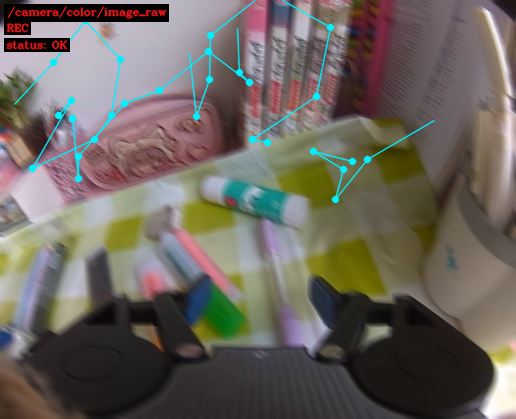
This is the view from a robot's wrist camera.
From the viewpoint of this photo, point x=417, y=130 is 19.9 centimeters away.
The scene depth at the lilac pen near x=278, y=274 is 19.0 centimeters.
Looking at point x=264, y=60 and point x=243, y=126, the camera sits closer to point x=264, y=60.
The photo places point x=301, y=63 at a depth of 17.8 centimeters.
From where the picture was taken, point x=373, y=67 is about 22.9 centimeters away.
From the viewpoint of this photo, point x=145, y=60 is 27.4 centimeters away.
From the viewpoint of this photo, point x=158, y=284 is 18.6 centimeters away.
